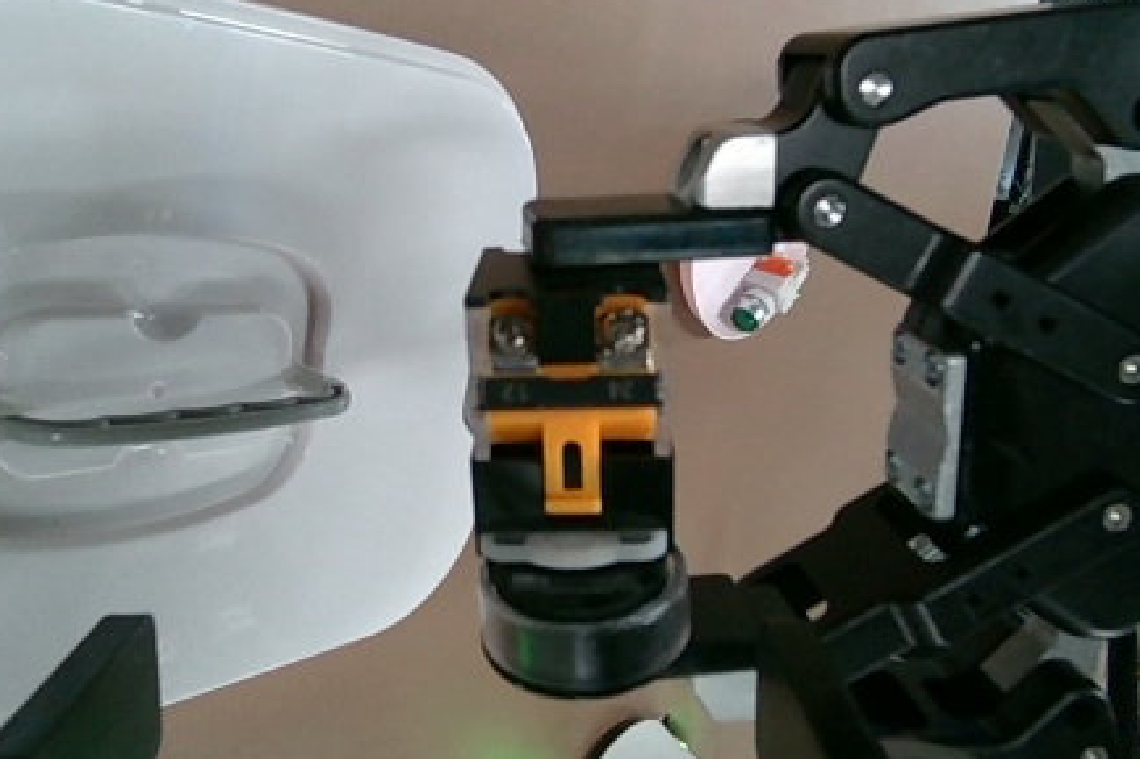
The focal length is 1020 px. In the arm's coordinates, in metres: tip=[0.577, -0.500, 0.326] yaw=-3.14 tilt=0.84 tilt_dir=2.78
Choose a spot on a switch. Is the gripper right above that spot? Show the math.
Switch: at (573, 450)
Spot straight below the gripper: (14, 368)
Offset right in the picture ≈ 0.022 m
Offset up in the picture ≈ 0.034 m (as if seen from straight overhead; perspective puts the point's pixel below the landing spot)
Picture right, in the arm's axes = (cos(yaw), sin(yaw)) = (cos(-3.14), sin(-3.14)) = (-1.000, -0.002)
Picture up, in the arm's axes = (-sin(yaw), cos(yaw)) = (0.002, -1.000)
Move = offset right × picture right + offset up × picture up = 0.022 × (-1.000, -0.002) + 0.034 × (0.002, -1.000) = (-0.022, -0.034) m
Target = tip + move = (0.577, -0.500) + (-0.022, -0.034) = (0.555, -0.534) m
Length of the move = √((-0.022)² + (-0.034)²) = 0.040 m
Lined up (within 0.02 m)? 0.040 ≥ 0.02, so no
